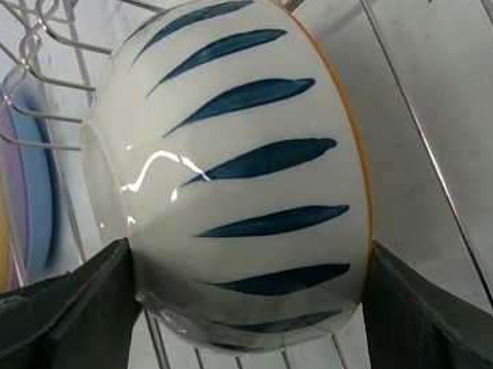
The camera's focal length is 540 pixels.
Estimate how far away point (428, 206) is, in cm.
17.4
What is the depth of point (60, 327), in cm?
8.8
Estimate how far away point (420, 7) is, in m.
0.169
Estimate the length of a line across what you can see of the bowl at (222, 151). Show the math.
True size ≈ 9.5 cm
Opposite edges: (176, 7), (277, 348)
Size in the image = √((277 - 176)² + (348 - 7)²) = 356 px
